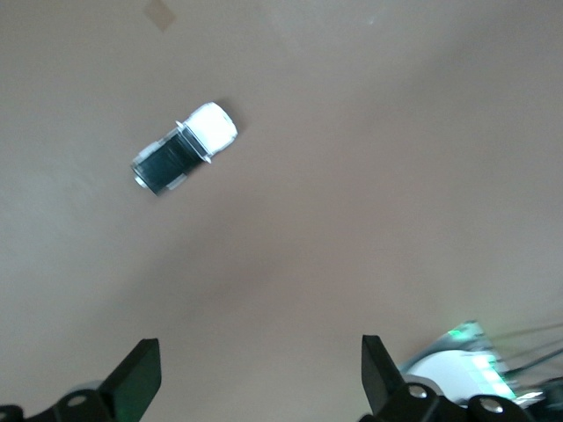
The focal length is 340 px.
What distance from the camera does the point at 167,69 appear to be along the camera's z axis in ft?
1.307

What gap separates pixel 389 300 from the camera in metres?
0.545

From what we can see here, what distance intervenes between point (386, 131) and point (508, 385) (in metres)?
0.557

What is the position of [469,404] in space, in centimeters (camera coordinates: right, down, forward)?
(5.5, 5.6, 10.0)

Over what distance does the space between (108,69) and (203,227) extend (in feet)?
0.723

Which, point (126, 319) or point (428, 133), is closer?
point (428, 133)

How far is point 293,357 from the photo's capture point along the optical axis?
56.0 cm

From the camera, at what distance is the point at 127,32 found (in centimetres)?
38.0

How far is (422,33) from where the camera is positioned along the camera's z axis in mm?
417

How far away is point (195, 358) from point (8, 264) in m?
0.293

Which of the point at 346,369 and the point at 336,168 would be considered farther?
the point at 346,369

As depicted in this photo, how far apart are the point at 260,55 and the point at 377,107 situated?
0.530ft

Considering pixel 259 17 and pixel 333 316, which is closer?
pixel 259 17

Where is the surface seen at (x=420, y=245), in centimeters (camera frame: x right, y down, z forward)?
(20.7, 4.7, 51.8)

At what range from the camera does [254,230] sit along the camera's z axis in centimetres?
47.8

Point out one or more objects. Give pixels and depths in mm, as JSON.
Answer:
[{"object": "toy", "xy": [185, 160], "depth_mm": 398}]

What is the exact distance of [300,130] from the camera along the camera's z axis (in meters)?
0.439

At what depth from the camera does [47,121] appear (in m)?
0.401
